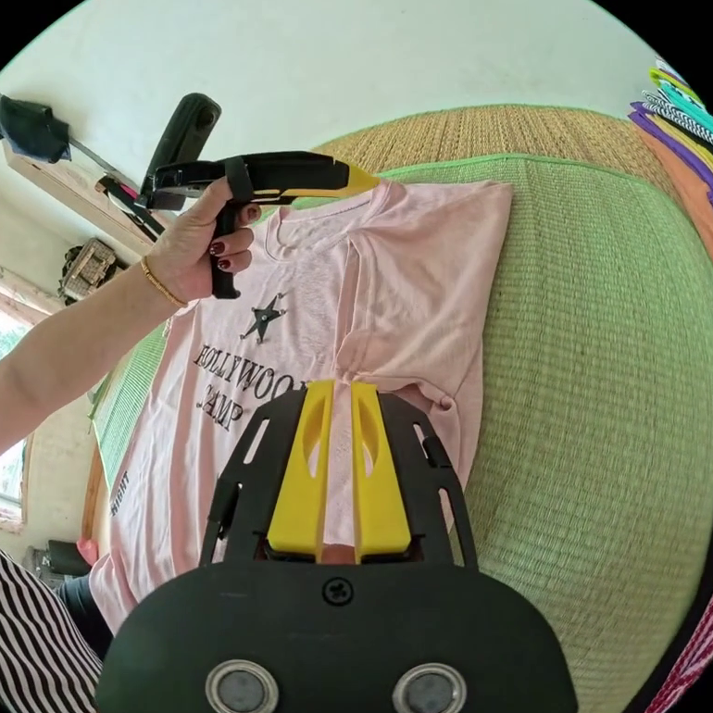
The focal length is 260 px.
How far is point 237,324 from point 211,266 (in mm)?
130

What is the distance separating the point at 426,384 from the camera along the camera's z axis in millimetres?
153

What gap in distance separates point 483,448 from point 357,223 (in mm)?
263

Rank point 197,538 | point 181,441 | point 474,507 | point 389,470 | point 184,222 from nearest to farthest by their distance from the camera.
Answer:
1. point 389,470
2. point 474,507
3. point 184,222
4. point 197,538
5. point 181,441

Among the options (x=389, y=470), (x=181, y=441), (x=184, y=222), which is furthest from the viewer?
(x=181, y=441)

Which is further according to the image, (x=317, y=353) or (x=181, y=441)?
(x=181, y=441)

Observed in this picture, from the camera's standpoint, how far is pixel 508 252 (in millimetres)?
176

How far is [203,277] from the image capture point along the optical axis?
0.19 meters

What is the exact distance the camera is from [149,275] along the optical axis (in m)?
0.16

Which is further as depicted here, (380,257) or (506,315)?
(380,257)

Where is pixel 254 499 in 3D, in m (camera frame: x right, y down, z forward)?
(-0.028, 0.039, 0.061)

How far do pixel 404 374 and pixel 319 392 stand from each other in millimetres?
75

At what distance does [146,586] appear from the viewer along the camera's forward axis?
0.17 m

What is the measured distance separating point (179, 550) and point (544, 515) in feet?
1.06

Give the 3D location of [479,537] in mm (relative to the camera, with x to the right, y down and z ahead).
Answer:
(68, 93, 107)

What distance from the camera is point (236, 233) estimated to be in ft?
0.61

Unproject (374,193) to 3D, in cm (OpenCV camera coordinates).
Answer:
(2.4, -19.3, 27.9)

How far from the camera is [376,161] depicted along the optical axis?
34.6cm

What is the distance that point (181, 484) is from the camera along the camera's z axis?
0.752 ft

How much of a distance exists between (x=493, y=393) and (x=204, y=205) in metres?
0.23

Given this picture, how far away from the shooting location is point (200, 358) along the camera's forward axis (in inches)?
13.02

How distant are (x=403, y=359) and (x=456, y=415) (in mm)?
53

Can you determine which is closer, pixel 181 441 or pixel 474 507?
pixel 474 507
